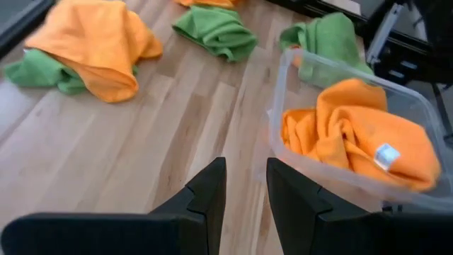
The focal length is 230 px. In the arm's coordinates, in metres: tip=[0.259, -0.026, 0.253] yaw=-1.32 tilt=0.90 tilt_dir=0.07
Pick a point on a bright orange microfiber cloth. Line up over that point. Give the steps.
Bright orange microfiber cloth: at (347, 134)
Going straight down, the gripper lands at: (196, 233)
Error right in the image ≈ 0.198 m
Error up in the image ≈ 0.123 m
Image right, in the arm's axes = (cos(yaw), sin(yaw)) = (cos(-1.32), sin(-1.32)) = (0.248, -0.969)
Image up, in the arm's axes = (-sin(yaw), cos(yaw)) = (0.969, 0.248)
Move = error right * image right + error up * image up = 0.198 * (0.248, -0.969) + 0.123 * (0.969, 0.248) = (0.168, -0.161) m
Goal = tip + move = (0.259, -0.026) + (0.168, -0.161) = (0.427, -0.187) m
Length of the move = sqrt(0.168^2 + (-0.161)^2) = 0.233 m
Lined up before the move (within 0.02 m)? 0.233 >= 0.02, so no
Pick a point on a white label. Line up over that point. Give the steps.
White label: at (387, 154)
Going straight down, the gripper lands at: (196, 233)
Error right in the image ≈ 0.215 m
Error up in the image ≈ 0.076 m
Image right, in the arm's axes = (cos(yaw), sin(yaw)) = (cos(-1.32), sin(-1.32)) = (0.248, -0.969)
Image up, in the arm's axes = (-sin(yaw), cos(yaw)) = (0.969, 0.248)
Move = error right * image right + error up * image up = 0.215 * (0.248, -0.969) + 0.076 * (0.969, 0.248) = (0.127, -0.189) m
Goal = tip + move = (0.259, -0.026) + (0.127, -0.189) = (0.386, -0.215) m
Length of the move = sqrt(0.127^2 + (-0.189)^2) = 0.228 m
Lined up before the move (within 0.02 m)? 0.228 >= 0.02, so no
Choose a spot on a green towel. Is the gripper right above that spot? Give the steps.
Green towel: at (209, 25)
Going straight down, the gripper lands at: (196, 233)
Error right in the image ≈ -0.005 m (measured in the arm's xy plane; from this camera angle, the point appears right of the landing spot)
Error up in the image ≈ 0.400 m
Image right, in the arm's axes = (cos(yaw), sin(yaw)) = (cos(-1.32), sin(-1.32)) = (0.248, -0.969)
Image up, in the arm's axes = (-sin(yaw), cos(yaw)) = (0.969, 0.248)
Move = error right * image right + error up * image up = -0.005 * (0.248, -0.969) + 0.400 * (0.969, 0.248) = (0.386, 0.104) m
Goal = tip + move = (0.259, -0.026) + (0.386, 0.104) = (0.645, 0.078) m
Length of the move = sqrt(0.386^2 + 0.104^2) = 0.400 m
Lined up (within 0.02 m)? 0.400 >= 0.02, so no
